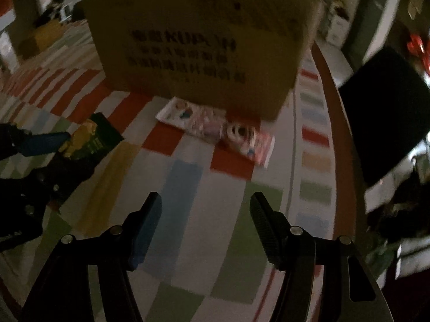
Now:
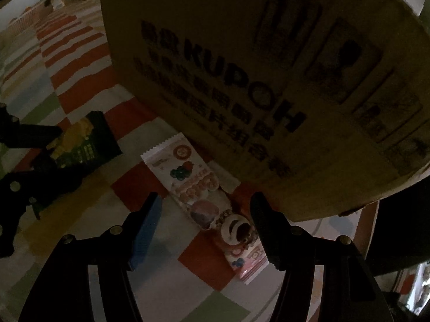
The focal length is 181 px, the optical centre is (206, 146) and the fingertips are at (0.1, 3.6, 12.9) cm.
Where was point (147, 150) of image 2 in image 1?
[158, 112]
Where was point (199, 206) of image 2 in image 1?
[207, 127]
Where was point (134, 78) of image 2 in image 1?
[130, 75]
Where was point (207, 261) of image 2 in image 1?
[231, 165]
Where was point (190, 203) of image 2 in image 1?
[200, 128]
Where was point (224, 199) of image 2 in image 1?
[220, 118]
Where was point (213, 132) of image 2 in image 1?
[194, 80]
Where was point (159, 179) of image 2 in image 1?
[174, 125]
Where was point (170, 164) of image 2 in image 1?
[177, 114]
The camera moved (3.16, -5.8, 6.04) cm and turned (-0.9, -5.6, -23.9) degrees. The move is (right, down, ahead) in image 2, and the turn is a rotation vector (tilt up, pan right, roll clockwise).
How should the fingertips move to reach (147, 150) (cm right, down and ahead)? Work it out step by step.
Match in image 1: (158, 112)
Lens distortion: small
With the camera's turn undone = (158, 112) rotated by (0.9, 5.6, 23.9) degrees = (194, 97)
Parallax in y = 97 − 150 = -53 px
Pixels from centre = 97 − 146 = -49 px
Depth = (focal length × move down − pixels from centre × move ahead) ÷ parallax = (181 × (-5.8) − (-49) × 6.04) ÷ (-53) = (-1049.8 − (-295.96)) ÷ (-53) = -753.84 ÷ (-53) = 14.2 cm
Right of the camera = (x − centre x) × depth ÷ focal length = (147 − 206) × 14.2 ÷ 181 = -4.6 cm
Down from the camera = (y − centre y) × depth ÷ focal length = (150 − 146) × 14.2 ÷ 181 = 0.3 cm
From the fingertips = (right, down, depth) − fingertips = (-4.6, 0.3, 14.2) − (0.1, 3.6, 12.9) = (-4.7, -3.3, 1.3) cm
Would closing now pinch that exact spot? no
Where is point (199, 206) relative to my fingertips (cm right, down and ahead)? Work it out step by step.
Match in image 1: (207, 127)
Lens distortion: small
With the camera's turn undone = (207, 127) rotated by (0.9, 5.6, 23.9) degrees = (233, 130)
Parallax in y = 130 − 206 = -76 px
Pixels from centre = 130 − 146 = -16 px
Depth = (focal length × move down − pixels from centre × move ahead) ÷ parallax = (181 × (-5.8) − (-16) × 6.04) ÷ (-76) = (-1049.8 − (-96.64)) ÷ (-76) = -953.16 ÷ (-76) = 12.5 cm
Right of the camera ≈ -0.5 cm
Down from the camera ≈ 4.3 cm
From the fingertips = (right, down, depth) − fingertips = (-0.5, 4.3, 12.5) − (0.1, 3.6, 12.9) = (-0.6, 0.7, -0.4) cm
Would closing now pinch that exact spot? yes
